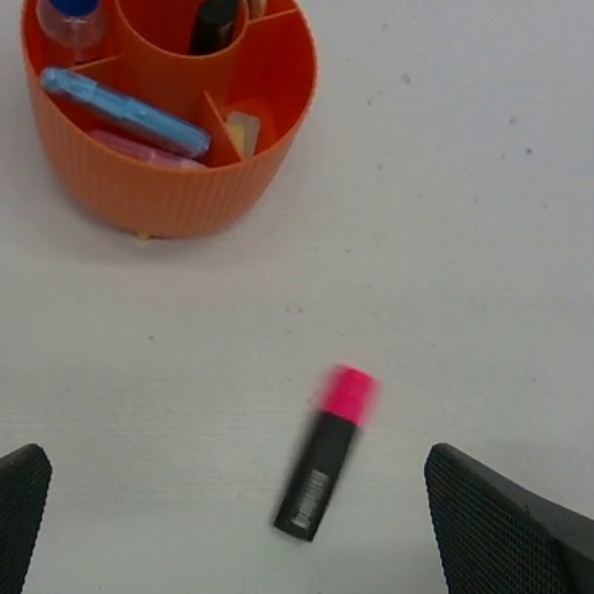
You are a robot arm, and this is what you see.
**Question:** What's the fingertip-to-target distance if the target is the highlighter at (348,390)?
1: 0.25m
2: 0.44m
3: 1.43m
4: 0.79m
**Answer:** 1

**Question:** you're the gripper. is the orange tub at (263,75) less than 0.2m from your fingertips?
1: No
2: Yes
**Answer:** 1

